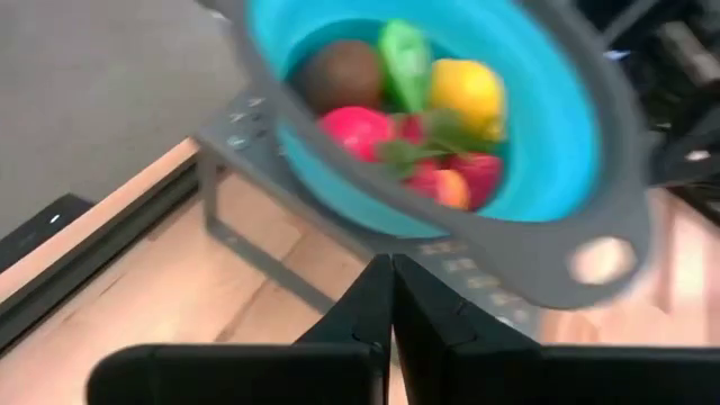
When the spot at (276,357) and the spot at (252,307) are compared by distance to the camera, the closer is the spot at (276,357).
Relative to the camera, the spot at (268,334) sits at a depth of 28.3 centimeters.
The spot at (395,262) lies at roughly 9.7 centimeters from the camera.
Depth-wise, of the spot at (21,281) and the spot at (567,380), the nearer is the spot at (567,380).
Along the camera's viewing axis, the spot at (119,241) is 27.3 centimeters out.
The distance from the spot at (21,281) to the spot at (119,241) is 6.0 centimeters.
